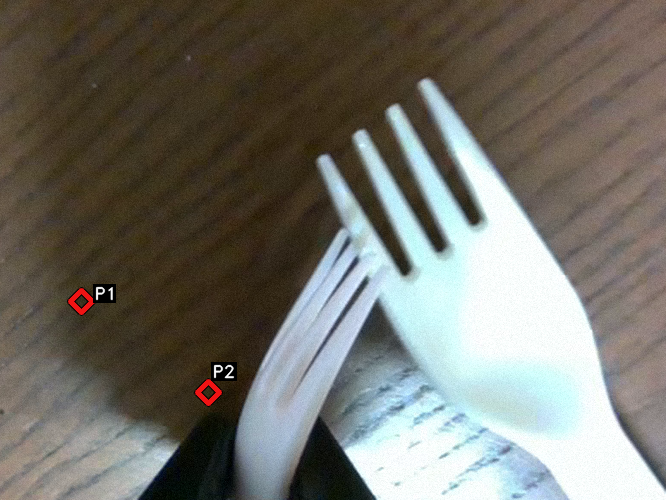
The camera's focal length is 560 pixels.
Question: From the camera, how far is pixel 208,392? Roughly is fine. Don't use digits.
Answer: Nine centimetres.

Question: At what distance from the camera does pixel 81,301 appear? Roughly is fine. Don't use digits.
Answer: Nine centimetres.

